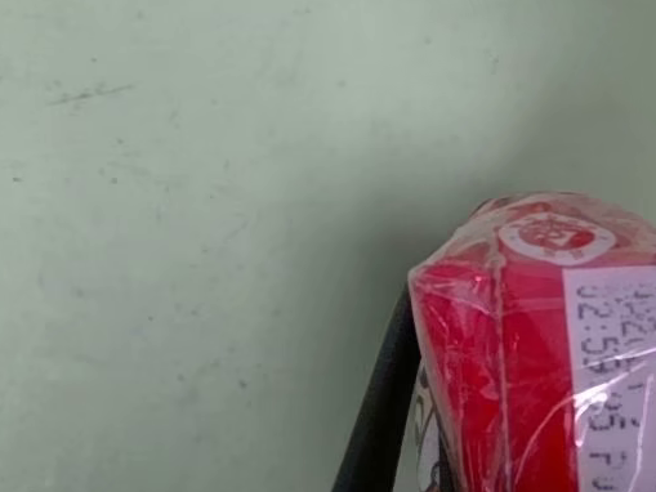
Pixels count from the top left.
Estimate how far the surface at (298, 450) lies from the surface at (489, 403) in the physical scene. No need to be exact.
9 cm
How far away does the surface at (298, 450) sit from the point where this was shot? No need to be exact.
16 cm
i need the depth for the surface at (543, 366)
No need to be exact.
7 cm
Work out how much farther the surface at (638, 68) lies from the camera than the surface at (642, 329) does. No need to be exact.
9 cm
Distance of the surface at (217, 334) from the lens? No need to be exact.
16 cm
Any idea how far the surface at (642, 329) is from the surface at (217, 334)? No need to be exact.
10 cm
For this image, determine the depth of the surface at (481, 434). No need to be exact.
8 cm
